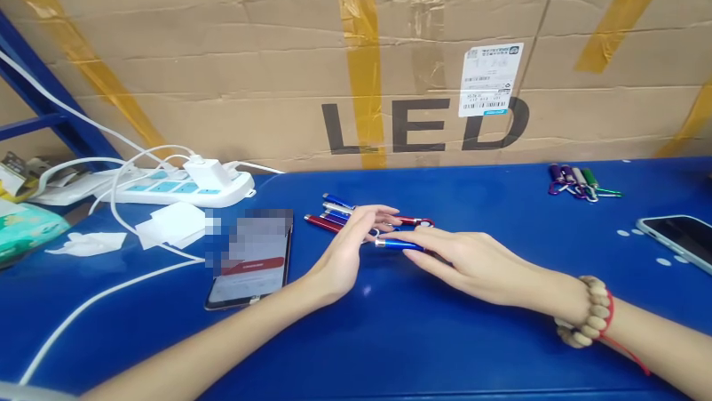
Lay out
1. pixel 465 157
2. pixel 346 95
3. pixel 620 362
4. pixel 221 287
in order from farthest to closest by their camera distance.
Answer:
pixel 465 157
pixel 346 95
pixel 221 287
pixel 620 362

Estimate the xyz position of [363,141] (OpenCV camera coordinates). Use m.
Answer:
(0.014, -0.136, 0.472)

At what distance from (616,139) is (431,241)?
18.22 inches

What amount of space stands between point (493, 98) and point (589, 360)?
1.316 feet

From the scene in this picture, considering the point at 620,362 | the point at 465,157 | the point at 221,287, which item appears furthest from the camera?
the point at 465,157

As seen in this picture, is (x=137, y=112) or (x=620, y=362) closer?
(x=620, y=362)

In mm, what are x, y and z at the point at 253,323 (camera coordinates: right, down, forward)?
(-76, 119, 234)

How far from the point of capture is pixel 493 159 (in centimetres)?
48.5

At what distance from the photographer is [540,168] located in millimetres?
461

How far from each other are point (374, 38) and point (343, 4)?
0.060m

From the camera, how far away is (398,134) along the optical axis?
45.5 cm

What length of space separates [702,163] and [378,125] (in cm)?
57.4

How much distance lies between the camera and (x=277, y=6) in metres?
0.304

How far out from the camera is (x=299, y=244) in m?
0.368

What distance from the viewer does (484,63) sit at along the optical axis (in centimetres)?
34.8

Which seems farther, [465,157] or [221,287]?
[465,157]

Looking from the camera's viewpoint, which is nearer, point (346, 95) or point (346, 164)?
point (346, 95)

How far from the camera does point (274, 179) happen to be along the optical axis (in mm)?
521

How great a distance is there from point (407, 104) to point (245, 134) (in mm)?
279

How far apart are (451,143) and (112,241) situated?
515 mm

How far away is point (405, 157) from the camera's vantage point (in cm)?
49.6

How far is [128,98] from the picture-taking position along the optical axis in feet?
1.368

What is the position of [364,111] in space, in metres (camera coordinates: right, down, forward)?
(0.015, -0.188, 0.424)
